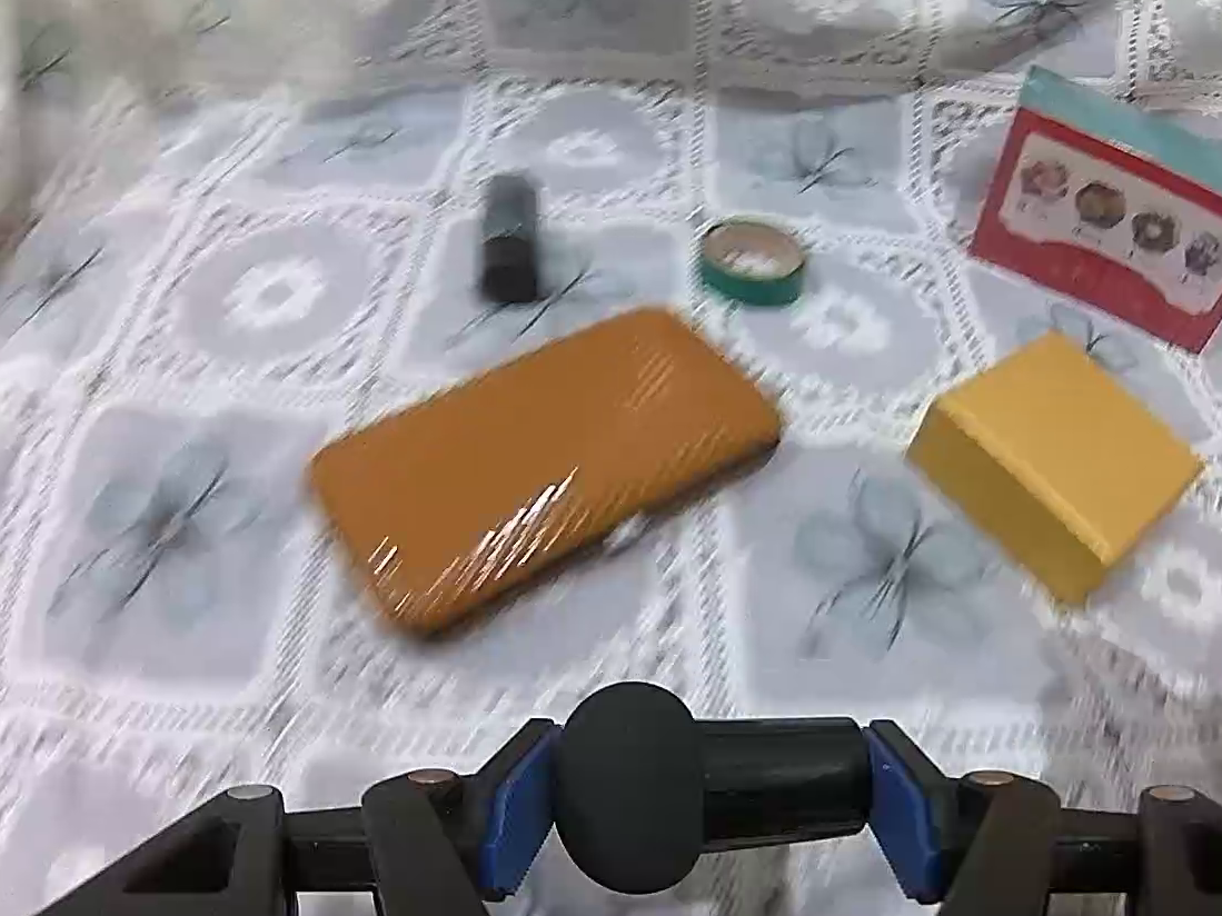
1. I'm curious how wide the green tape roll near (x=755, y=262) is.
~4.7 cm.
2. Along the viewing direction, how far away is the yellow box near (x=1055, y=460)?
~26.8 cm.
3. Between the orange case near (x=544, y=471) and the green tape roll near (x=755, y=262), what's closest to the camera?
The orange case.
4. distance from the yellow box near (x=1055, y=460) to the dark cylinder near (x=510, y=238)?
~22.8 cm.
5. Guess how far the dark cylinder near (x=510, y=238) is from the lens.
~31.6 cm.
